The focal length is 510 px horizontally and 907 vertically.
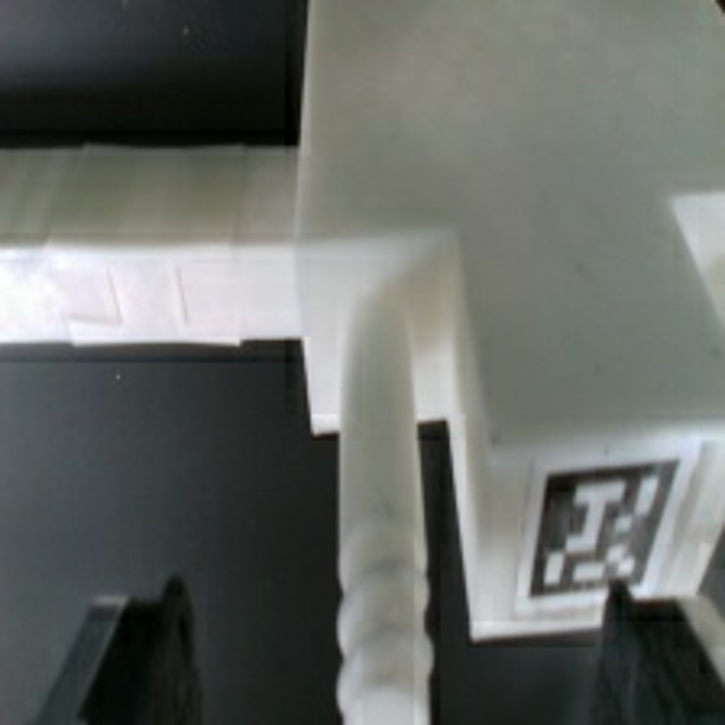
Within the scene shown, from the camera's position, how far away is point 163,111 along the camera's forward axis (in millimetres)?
160

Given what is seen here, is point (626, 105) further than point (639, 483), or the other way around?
point (626, 105)

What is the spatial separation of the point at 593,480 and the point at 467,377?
2.1cm

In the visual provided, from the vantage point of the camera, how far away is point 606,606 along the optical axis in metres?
0.077

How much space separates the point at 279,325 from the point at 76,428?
0.115m

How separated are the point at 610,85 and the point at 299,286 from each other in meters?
0.073

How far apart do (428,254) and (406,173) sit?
0.041 feet

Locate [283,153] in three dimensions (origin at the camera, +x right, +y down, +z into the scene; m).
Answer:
(-0.027, -0.036, 0.163)

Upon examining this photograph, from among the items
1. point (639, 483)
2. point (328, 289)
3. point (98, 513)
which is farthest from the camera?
point (98, 513)

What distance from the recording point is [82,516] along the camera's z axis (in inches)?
9.35

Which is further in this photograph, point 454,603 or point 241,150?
point 454,603

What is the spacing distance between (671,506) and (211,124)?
138mm

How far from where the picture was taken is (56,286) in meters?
0.147

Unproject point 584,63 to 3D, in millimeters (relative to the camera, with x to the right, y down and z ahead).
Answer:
(49, -38, 117)

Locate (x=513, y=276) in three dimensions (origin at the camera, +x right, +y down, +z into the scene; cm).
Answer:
(2.5, -0.8, 8.7)

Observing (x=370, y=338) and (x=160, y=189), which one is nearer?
(x=370, y=338)

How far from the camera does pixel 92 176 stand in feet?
0.514

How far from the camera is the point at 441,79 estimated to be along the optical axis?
0.115 m

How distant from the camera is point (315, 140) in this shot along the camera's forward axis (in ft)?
0.349

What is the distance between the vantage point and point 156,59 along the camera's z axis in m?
0.154

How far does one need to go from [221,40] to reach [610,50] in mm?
106

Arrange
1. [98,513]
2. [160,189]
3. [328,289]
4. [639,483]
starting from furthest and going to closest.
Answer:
[98,513] > [160,189] > [328,289] > [639,483]

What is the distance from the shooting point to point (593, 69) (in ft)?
0.380
